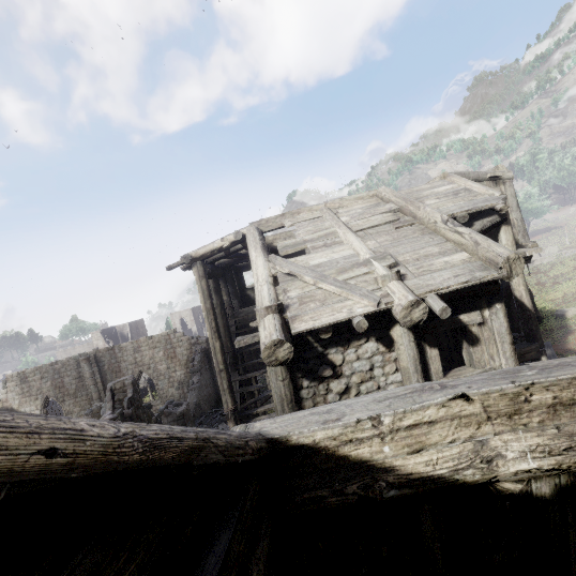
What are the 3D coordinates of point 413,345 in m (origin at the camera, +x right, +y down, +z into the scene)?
(2.51, 1.14, 6.71)

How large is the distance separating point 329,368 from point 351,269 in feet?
7.54

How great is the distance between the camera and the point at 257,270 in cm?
866

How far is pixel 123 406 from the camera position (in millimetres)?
16407

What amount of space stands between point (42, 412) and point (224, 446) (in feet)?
123

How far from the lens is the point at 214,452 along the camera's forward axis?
6.20ft

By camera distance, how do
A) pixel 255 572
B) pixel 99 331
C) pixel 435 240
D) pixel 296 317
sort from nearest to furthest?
pixel 255 572
pixel 296 317
pixel 435 240
pixel 99 331

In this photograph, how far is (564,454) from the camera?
2.53m

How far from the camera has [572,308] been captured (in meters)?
19.8

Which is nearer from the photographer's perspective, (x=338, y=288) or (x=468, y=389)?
(x=468, y=389)

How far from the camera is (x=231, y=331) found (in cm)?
1564

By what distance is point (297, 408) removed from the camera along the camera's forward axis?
6.61 m

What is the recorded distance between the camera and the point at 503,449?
2.60m

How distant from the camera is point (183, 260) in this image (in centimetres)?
1150

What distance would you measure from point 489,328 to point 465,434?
17.2 ft

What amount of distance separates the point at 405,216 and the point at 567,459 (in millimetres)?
8047

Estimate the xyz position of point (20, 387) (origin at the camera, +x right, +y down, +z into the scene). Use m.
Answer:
(-23.35, 8.68, 31.04)

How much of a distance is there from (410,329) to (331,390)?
1.99 metres

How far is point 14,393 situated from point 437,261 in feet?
123

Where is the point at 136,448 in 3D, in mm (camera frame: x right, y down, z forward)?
(-578, 614, 1335)

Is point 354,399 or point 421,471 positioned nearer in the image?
point 421,471

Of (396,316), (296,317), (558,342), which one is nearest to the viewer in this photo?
(396,316)

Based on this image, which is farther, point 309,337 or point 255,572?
point 309,337
